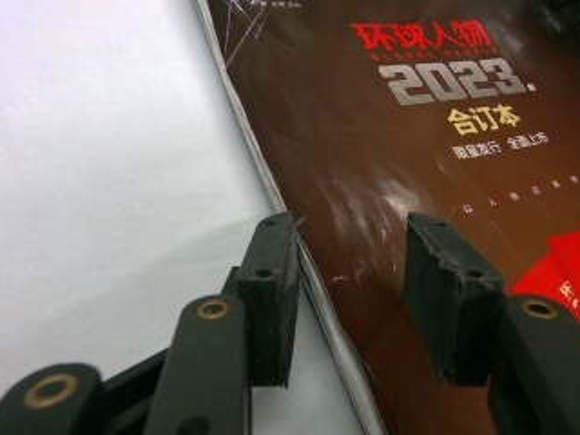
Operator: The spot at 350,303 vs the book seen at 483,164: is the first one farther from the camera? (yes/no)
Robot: no
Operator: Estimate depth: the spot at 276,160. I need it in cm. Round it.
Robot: 12 cm
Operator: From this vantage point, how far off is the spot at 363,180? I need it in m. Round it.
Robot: 0.13 m
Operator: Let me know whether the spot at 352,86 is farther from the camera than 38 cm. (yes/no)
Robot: no
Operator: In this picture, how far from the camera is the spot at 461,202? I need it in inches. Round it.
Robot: 5 in
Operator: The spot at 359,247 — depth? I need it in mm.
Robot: 108 mm
